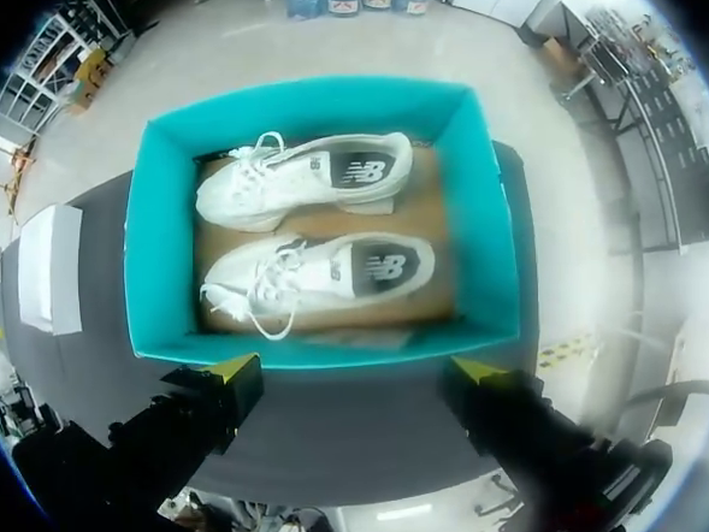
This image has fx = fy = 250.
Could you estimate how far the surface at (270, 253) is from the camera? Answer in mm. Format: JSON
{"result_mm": 282}
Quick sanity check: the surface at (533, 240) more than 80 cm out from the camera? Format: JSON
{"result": false}
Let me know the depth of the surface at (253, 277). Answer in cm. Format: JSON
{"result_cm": 26.9}
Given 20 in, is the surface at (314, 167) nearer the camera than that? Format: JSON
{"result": true}
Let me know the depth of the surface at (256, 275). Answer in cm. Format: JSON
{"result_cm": 26.9}
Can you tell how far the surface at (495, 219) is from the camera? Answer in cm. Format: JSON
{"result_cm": 23.6}
